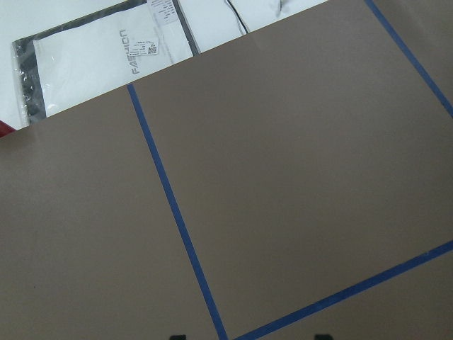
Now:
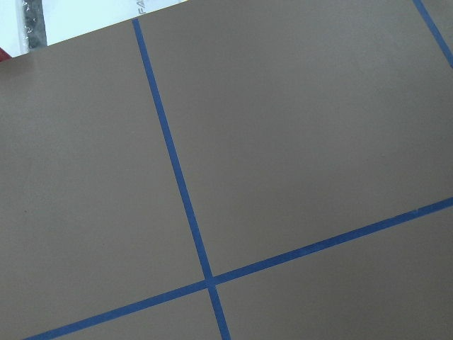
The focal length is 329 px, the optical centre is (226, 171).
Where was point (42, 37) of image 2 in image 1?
[40, 103]
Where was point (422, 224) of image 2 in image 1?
[435, 267]
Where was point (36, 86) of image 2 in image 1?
[38, 157]
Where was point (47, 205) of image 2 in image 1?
[55, 279]
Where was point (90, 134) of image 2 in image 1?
[94, 202]
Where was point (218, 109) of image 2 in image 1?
[218, 166]
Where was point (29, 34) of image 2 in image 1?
[27, 102]
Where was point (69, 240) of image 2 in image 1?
[79, 314]
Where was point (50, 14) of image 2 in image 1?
[47, 81]
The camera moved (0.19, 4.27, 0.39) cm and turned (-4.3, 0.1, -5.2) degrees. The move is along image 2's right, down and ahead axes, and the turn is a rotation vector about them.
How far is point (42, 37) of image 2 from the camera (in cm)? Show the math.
In image 1: (40, 103)
Lens distortion: small
Corrected for the turn = (40, 103) rotated by (4.3, -0.1, 5.2) degrees = (44, 60)
Parallax in y = 60 − 37 = 23 px
Pixels from centre = 60 − 171 = -111 px
Depth = (focal length × move down − pixels from centre × move ahead) / parallax = (329 × 4.27 − (-111) × 0.39) / 23 = (1404.83 − (-43.29)) / 23 = 1448.12 / 23 = 63.0 cm
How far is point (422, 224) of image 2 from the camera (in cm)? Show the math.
In image 1: (435, 267)
Lens distortion: small
Corrected for the turn = (435, 267) rotated by (4.3, -0.1, 5.2) degrees = (422, 259)
Parallax in y = 259 − 224 = 35 px
Pixels from centre = 259 − 171 = 88 px
Depth = (focal length × move down − pixels from centre × move ahead) / parallax = (329 × 4.27 − 88 × 0.39) / 35 = (1404.83 − 34.32) / 35 = 1370.51 / 35 = 39.2 cm
